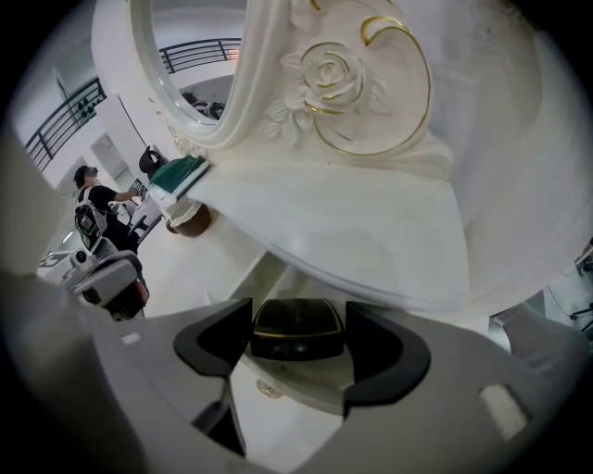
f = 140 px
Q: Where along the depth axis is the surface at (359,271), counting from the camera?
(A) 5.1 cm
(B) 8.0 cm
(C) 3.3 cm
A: (B) 8.0 cm
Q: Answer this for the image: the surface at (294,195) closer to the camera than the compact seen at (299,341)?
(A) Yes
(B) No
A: (B) No
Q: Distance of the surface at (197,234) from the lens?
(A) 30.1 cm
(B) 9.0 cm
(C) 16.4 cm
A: (A) 30.1 cm
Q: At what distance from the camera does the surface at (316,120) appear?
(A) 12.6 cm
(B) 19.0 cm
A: (A) 12.6 cm
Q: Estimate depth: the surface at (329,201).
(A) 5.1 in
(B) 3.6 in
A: (A) 5.1 in
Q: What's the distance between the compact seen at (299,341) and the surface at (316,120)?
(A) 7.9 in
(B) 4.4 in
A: (A) 7.9 in
